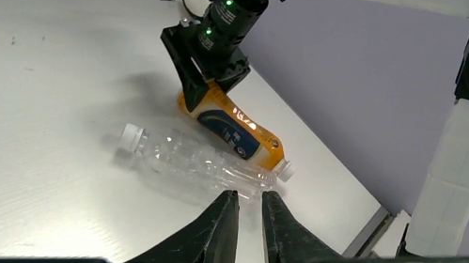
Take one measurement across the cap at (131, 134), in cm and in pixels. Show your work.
True span ~ 3.1 cm
Edges: (126, 149), (135, 126)
Span in pixels = sqrt((135 - 126)**2 + (149 - 126)**2) = 25 px
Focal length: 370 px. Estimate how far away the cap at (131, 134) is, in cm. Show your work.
Depth = focal length * true span / span in pixels = 370 * 3.1 / 25 = 45.9 cm
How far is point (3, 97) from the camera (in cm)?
42.5
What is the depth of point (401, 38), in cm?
69.5
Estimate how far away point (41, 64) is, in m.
0.49
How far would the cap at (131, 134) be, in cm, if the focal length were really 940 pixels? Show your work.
Depth = focal length * true span / span in pixels = 940 * 3.1 / 25 = 116.6 cm
